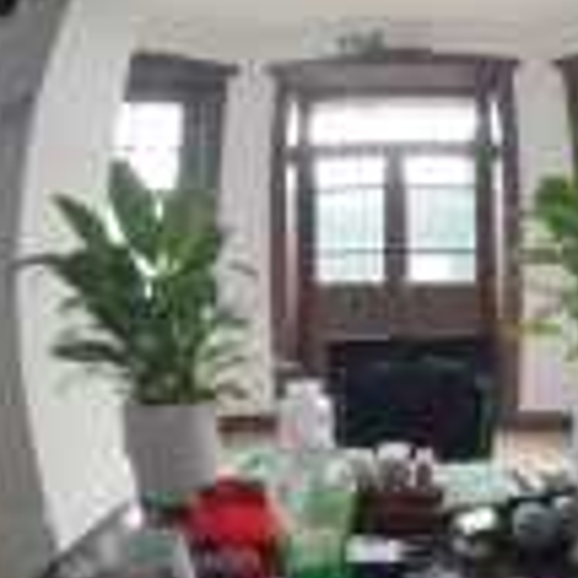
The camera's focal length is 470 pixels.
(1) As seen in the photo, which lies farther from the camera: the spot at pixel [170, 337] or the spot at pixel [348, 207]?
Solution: The spot at pixel [348, 207].
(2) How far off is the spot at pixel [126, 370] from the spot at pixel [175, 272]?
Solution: About 17 centimeters.
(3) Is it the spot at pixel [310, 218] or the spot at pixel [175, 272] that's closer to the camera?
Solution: The spot at pixel [175, 272].
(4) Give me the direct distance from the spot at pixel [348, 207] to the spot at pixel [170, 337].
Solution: About 330 centimeters.
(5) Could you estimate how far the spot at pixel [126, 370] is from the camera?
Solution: About 70 centimeters.
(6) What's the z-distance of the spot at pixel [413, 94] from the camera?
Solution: About 368 centimeters.
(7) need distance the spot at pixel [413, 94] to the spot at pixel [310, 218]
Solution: About 138 centimeters.
